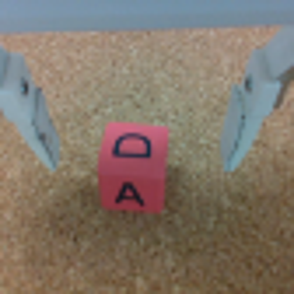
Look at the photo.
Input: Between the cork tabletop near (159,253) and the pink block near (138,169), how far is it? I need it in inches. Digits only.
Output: 1.9
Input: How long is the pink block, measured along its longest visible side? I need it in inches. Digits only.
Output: 1.7
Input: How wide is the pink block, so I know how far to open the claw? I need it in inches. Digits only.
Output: 1.2
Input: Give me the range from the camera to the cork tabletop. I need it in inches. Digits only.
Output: 7.7
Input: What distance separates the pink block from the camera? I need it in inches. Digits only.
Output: 7.0
